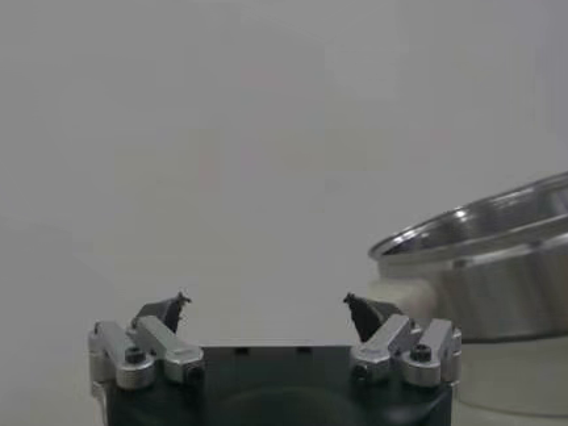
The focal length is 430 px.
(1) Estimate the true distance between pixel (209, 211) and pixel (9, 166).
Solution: 28.6 cm
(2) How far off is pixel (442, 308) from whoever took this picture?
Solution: 33.5 cm
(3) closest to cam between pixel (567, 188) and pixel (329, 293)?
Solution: Pixel (567, 188)
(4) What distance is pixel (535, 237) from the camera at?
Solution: 29.3 cm
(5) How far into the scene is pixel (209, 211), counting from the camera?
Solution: 61.8 cm
